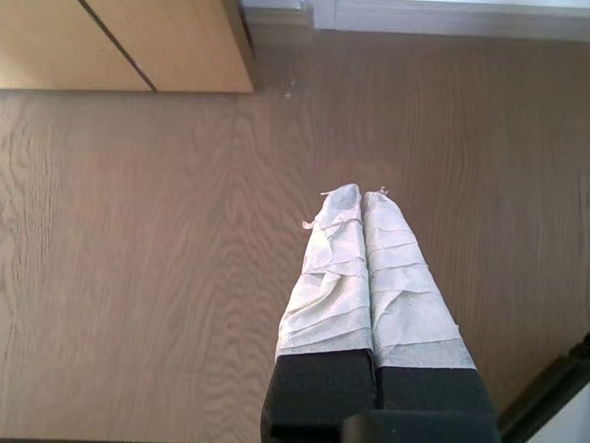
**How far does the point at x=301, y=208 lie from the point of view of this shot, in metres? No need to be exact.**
0.65 metres

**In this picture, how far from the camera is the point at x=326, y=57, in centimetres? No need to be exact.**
70 centimetres

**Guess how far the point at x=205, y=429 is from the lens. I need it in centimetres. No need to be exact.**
60 centimetres

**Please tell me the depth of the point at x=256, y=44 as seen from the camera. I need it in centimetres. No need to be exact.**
71 centimetres

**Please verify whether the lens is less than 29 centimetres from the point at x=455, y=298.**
no

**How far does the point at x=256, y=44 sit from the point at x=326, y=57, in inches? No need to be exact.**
5 inches

